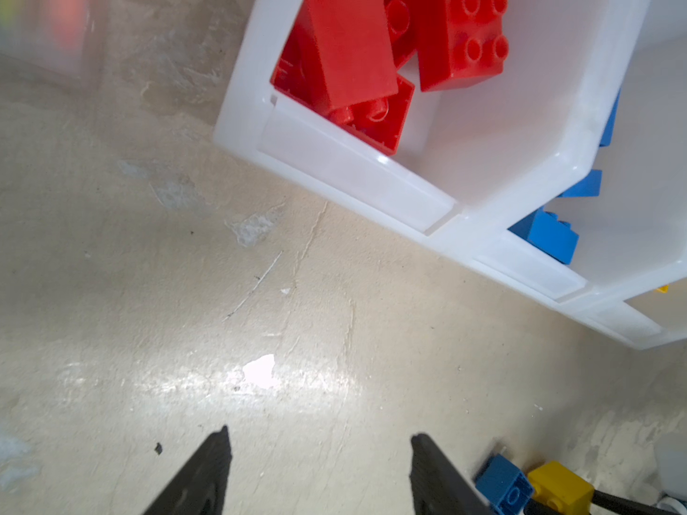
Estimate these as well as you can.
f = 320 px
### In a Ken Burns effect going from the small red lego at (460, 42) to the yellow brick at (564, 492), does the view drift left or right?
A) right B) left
A)

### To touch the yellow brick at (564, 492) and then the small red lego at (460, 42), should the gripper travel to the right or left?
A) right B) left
B)

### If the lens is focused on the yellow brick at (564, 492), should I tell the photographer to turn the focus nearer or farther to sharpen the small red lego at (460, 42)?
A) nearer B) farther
A)

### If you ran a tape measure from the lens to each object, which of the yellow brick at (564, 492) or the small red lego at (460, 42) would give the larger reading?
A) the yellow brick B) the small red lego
A)

